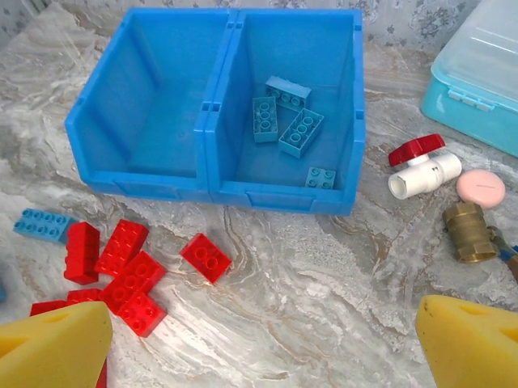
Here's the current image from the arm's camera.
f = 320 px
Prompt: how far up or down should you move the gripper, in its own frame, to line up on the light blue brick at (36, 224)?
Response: 0.121 meters down

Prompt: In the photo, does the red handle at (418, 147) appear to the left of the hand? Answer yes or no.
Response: No

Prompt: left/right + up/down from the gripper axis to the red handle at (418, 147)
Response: 0.181 meters to the right and 0.033 meters down

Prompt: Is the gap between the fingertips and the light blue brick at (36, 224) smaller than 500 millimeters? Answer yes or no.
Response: Yes

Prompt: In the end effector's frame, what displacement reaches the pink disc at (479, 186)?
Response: 0.250 meters to the right, 0.072 meters down and 0.256 meters forward

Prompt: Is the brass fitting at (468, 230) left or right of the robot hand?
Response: Right

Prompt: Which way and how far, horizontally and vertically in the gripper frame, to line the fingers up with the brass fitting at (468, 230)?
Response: 0.212 meters to the right and 0.098 meters down

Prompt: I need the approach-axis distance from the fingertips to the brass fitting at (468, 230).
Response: Approximately 0.203 meters

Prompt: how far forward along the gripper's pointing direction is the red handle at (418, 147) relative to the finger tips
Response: Approximately 0.278 meters

